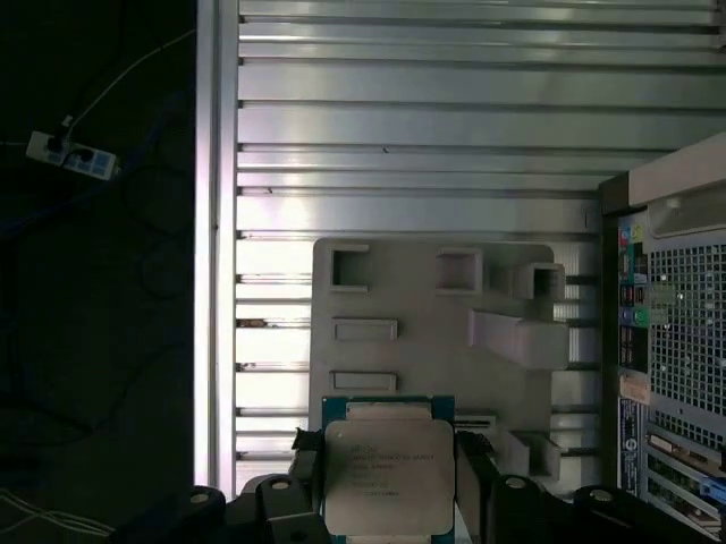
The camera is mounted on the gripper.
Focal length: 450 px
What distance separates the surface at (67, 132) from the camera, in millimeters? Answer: Approximately 1202 mm
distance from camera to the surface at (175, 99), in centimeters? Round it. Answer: Approximately 121 cm
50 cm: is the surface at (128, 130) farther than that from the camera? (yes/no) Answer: Yes
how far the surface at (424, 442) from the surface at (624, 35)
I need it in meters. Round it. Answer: Approximately 0.45 m
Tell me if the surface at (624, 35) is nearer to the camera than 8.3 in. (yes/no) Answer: No
